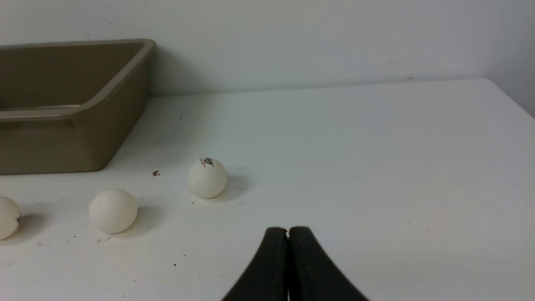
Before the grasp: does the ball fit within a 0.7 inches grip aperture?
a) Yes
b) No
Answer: b)
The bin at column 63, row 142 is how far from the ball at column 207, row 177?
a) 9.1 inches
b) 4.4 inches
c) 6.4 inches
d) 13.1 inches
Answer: c)
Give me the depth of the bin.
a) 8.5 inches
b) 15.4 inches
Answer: b)
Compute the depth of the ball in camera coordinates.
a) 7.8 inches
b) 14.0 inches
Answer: b)
